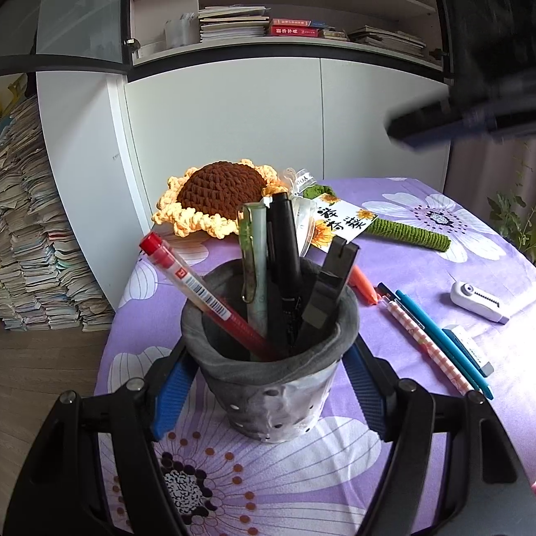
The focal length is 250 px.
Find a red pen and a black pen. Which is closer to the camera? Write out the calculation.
Red pen: pixel (159, 252), depth ≈ 8.3 cm
Black pen: pixel (285, 259), depth ≈ 11.0 cm
Comparison: 8.3 < 11.0
Closer to the camera: red pen
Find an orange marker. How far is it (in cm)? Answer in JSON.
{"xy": [358, 280], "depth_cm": 24.2}
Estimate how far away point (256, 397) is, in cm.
8.2
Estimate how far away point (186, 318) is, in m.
0.10
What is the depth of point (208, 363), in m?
0.08
